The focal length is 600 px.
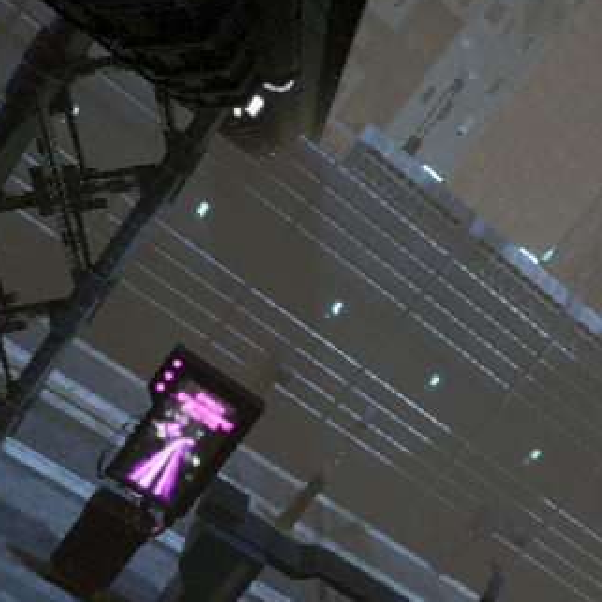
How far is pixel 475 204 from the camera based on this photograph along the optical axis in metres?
63.1

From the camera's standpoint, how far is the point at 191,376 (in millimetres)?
12750

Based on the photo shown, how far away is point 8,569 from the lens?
43.0 ft

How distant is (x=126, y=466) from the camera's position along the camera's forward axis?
13136 millimetres

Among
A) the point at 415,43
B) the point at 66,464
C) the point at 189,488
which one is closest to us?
the point at 189,488

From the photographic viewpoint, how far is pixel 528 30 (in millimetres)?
36813

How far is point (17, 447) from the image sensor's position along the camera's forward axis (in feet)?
55.7

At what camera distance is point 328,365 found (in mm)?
25638

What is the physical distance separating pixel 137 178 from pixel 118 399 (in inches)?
502

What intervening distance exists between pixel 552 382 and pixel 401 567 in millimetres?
10689

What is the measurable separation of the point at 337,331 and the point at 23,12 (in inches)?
640

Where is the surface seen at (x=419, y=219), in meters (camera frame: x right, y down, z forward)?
(5.06, -3.30, 25.07)

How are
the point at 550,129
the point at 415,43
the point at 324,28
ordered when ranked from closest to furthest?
1. the point at 324,28
2. the point at 415,43
3. the point at 550,129

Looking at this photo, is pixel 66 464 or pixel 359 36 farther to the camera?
pixel 359 36

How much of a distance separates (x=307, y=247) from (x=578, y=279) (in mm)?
27744

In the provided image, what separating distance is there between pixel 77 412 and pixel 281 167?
11747mm

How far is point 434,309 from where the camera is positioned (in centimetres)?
2516

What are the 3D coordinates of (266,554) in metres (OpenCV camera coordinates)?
(-0.74, 5.66, 12.93)

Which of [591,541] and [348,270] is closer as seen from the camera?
[348,270]

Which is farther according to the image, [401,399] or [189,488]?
[401,399]

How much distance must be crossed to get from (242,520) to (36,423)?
346 inches

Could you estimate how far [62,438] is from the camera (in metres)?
18.6

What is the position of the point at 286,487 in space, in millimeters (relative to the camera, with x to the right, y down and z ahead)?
(-527, 8058, 25184)
